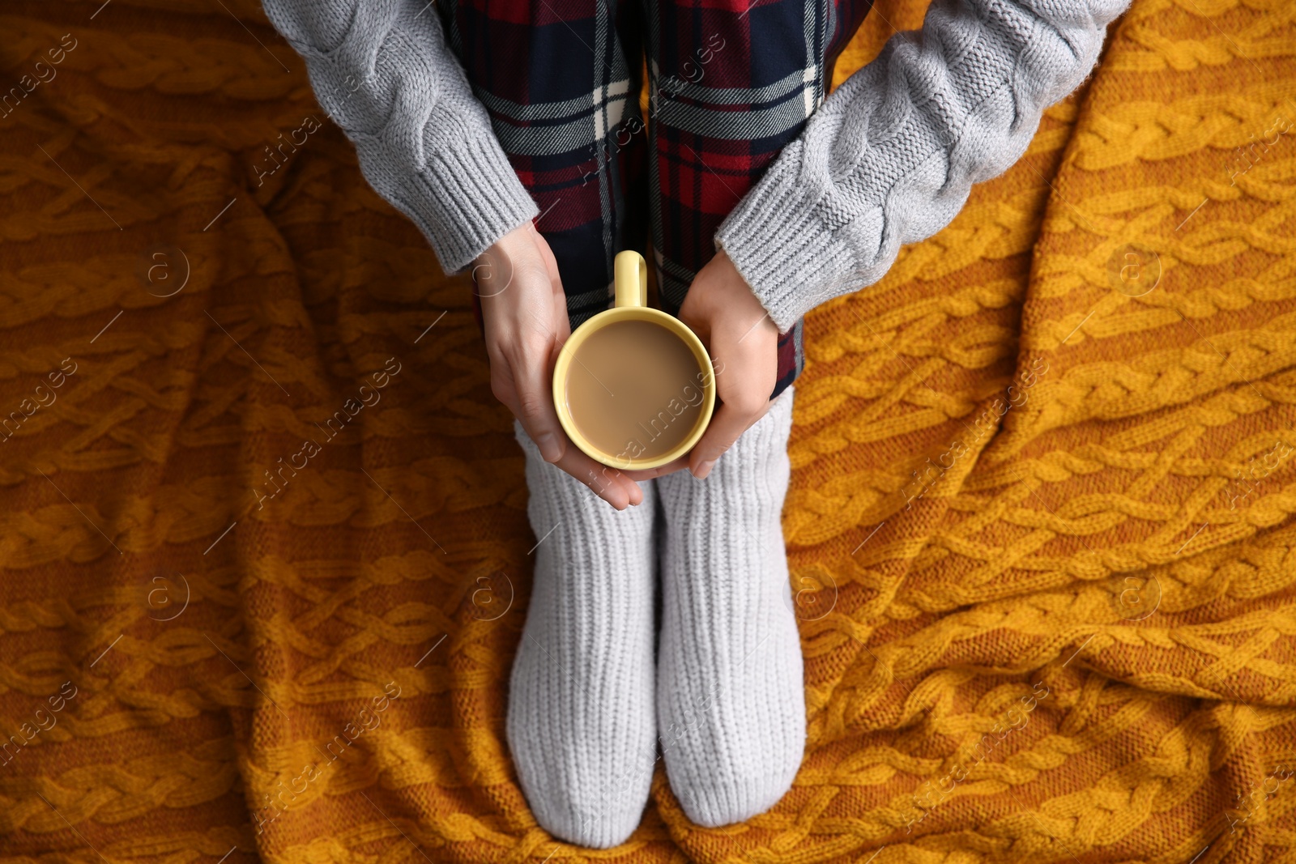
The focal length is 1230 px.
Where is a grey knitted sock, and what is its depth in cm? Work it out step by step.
Position in the image: (730, 632)
Endpoints: (726, 823), (788, 388)
Span in the image = √((788 - 726)² + (823 - 388)²) = 439 px
Actual span ≈ 30.1 cm
Depth = focal length × actual span / span in the image = 1230 × 30.1 / 439 = 84.3 cm
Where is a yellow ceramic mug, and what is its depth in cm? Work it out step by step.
Position in the image: (632, 312)
Endpoints: (628, 250), (634, 468)
Span in the image = √((634 - 628)² + (468 - 250)²) = 218 px
Actual span ≈ 11.7 cm
Depth = focal length × actual span / span in the image = 1230 × 11.7 / 218 = 66.0 cm
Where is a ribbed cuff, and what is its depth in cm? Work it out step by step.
Position in the image: (784, 244)
Endpoints: (771, 166), (800, 317)
Span in the image = √((800 - 771)² + (317 - 166)²) = 154 px
Actual span ≈ 8.4 cm
Depth = focal length × actual span / span in the image = 1230 × 8.4 / 154 = 67.1 cm
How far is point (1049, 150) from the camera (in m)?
0.971
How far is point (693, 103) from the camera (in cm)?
66.6
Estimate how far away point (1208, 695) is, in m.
0.847
